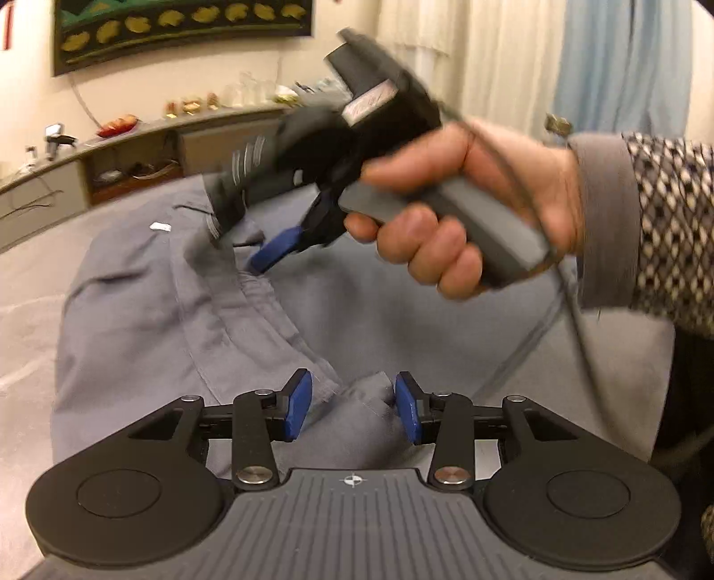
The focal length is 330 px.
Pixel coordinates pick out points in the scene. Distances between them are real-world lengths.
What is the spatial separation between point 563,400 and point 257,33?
1.998 m

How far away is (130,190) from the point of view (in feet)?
4.086

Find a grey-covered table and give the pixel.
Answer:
(26, 285)

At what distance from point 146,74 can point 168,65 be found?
128mm

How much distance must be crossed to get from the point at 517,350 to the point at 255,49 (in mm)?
2022

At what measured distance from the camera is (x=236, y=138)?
1.410m

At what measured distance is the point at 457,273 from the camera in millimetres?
167

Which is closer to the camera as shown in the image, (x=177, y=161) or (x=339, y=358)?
(x=339, y=358)

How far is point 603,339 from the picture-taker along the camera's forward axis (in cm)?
24.9

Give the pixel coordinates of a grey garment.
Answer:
(178,312)

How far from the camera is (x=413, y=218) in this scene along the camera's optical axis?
16.3 cm

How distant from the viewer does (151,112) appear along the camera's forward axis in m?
1.343

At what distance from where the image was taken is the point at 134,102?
1.247m

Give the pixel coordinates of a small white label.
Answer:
(159,226)

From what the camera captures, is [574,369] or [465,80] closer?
[574,369]

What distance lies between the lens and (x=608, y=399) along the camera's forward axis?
0.199 metres

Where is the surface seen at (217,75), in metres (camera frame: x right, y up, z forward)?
(-0.752, 1.237, 1.432)

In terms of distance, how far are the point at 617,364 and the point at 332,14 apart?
2297mm

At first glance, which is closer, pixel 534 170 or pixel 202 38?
pixel 534 170

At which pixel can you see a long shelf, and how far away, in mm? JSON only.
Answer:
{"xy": [136, 133], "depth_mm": 1175}

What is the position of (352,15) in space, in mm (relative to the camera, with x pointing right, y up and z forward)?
(-8, 1859, 1603)
